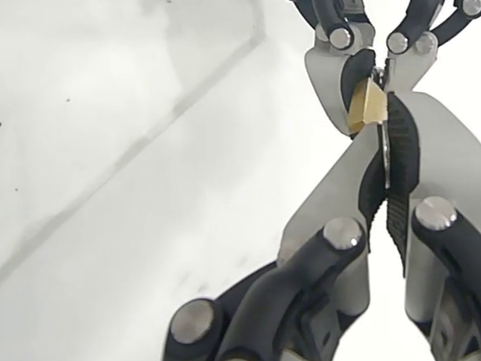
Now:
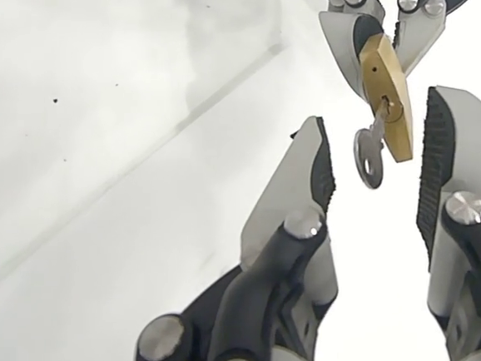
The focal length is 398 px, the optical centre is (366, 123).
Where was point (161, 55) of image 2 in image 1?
[117, 63]
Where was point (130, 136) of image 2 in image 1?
[88, 158]
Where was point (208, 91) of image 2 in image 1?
[173, 99]
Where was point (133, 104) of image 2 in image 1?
[89, 122]
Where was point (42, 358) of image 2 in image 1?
out of view
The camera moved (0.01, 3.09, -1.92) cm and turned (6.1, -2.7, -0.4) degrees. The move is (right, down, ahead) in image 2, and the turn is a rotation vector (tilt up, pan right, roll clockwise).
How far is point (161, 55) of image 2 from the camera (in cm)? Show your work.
Same point in image 1: (117, 63)
Lens distortion: too large to triangulate
Depth by eye ≈ 23.6 cm
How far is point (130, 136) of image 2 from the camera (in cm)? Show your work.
Same point in image 1: (88, 158)
Lens distortion: too large to triangulate
Depth by eye ≈ 22.0 cm
